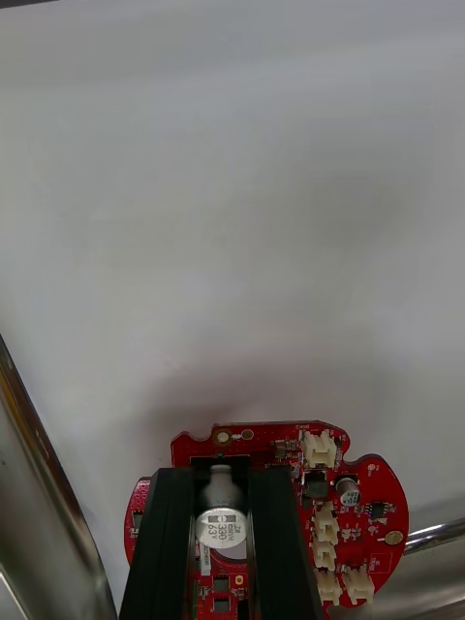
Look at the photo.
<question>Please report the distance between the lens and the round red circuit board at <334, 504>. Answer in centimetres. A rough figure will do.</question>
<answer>13 cm</answer>
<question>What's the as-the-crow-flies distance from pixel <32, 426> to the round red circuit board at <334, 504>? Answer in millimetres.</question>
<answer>103 mm</answer>
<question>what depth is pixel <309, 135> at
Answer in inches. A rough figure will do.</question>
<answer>4 in</answer>
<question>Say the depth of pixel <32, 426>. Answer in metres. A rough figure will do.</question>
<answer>0.12 m</answer>
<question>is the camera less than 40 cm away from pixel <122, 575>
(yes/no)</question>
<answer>yes</answer>
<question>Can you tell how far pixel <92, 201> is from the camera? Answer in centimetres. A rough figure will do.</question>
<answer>11 cm</answer>
